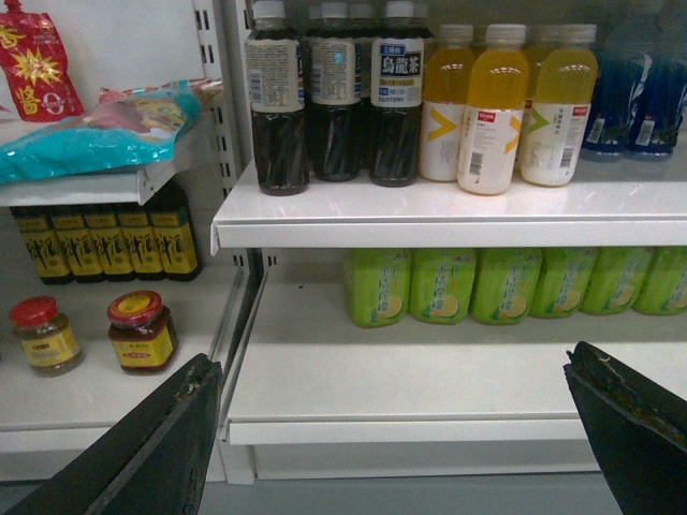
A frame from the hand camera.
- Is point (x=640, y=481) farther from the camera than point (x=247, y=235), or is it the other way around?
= point (x=247, y=235)
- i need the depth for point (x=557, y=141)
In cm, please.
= 54
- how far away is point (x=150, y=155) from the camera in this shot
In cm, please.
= 43
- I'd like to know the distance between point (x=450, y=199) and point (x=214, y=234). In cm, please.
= 29
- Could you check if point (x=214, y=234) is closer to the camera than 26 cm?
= no
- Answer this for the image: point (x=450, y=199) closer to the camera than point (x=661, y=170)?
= yes
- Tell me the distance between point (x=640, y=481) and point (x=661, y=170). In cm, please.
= 71
